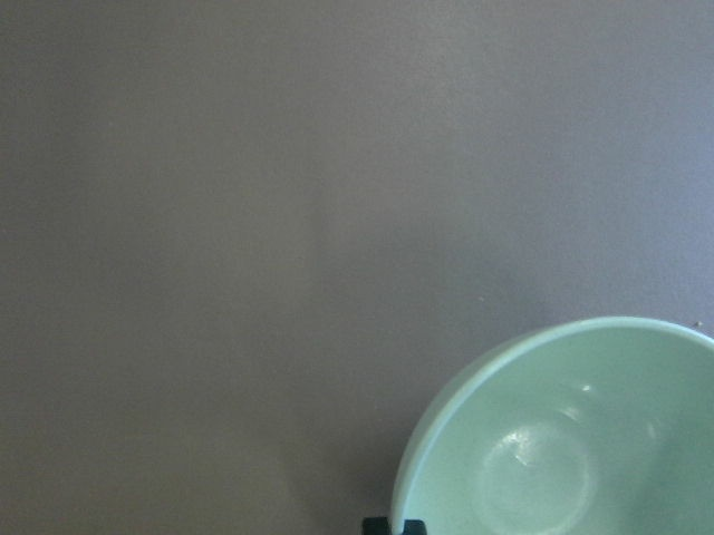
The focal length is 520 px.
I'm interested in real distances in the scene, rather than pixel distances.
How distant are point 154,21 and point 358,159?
102 millimetres

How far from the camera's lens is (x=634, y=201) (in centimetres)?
25.0

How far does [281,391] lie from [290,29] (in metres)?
0.156

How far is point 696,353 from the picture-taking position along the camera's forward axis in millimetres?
179

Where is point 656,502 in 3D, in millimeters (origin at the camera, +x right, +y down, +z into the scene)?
(114, 88, 196)

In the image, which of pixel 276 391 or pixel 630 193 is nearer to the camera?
pixel 276 391

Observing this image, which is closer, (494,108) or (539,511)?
(539,511)

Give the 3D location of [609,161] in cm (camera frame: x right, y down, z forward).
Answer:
(12.2, -5.3, 25.0)

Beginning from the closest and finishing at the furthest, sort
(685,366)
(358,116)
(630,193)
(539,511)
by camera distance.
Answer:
(685,366) < (539,511) < (358,116) < (630,193)

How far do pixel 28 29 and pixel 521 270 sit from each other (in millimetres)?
229

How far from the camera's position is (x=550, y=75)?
249 mm

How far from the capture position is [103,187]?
205mm

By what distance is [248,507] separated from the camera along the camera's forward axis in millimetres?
202

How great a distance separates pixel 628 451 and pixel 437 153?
0.474ft

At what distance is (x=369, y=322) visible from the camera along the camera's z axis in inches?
8.61

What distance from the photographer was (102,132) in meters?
0.207

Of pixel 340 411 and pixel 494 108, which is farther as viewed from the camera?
pixel 494 108

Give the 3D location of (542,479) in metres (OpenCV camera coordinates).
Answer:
(0.073, 0.083, 0.205)

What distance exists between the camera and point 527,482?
0.204 m

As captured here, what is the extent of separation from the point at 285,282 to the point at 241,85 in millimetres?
86

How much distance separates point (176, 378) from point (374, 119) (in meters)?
0.136

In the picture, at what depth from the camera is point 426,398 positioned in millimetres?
220

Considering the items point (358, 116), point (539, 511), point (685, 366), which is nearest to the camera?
point (685, 366)
